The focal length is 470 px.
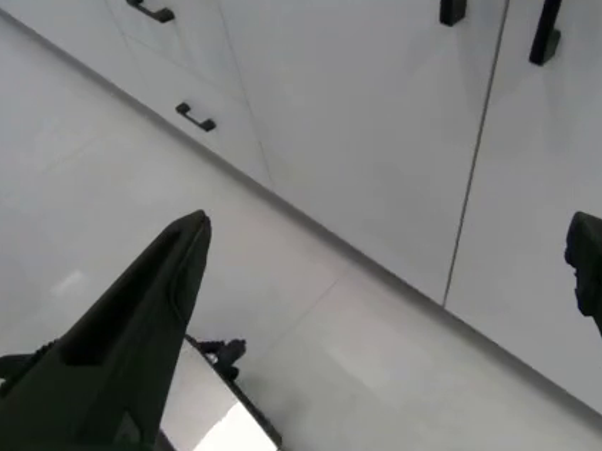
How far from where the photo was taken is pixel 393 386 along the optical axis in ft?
2.42

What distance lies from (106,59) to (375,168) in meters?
0.78

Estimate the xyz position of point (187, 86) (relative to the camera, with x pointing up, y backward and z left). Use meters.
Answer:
(0.254, -0.884, 0.205)

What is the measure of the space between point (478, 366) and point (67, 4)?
3.574ft

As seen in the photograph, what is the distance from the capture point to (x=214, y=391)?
556 mm

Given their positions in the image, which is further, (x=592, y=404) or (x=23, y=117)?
(x=23, y=117)

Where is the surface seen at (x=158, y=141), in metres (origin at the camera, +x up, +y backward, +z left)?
(0.206, -1.199, 0.347)

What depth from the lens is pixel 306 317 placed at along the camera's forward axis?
2.764ft

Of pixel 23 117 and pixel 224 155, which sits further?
pixel 23 117

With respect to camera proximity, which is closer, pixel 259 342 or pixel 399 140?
pixel 399 140

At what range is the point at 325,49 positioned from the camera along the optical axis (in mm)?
536

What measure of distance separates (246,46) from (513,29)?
0.40 metres

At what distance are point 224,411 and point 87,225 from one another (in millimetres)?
703

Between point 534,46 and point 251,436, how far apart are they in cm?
46.8

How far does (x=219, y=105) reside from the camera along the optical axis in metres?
0.84

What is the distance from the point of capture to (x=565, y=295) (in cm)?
49.7

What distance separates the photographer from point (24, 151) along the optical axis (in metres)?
1.28

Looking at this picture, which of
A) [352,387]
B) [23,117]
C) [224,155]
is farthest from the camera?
[23,117]

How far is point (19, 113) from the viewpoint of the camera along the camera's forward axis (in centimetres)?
137.5

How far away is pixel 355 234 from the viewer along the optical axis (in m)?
0.80

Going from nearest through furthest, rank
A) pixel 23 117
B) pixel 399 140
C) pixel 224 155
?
pixel 399 140 → pixel 224 155 → pixel 23 117

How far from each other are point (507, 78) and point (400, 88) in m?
0.14

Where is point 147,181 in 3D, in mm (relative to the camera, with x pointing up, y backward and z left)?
(101, -1129, 353)
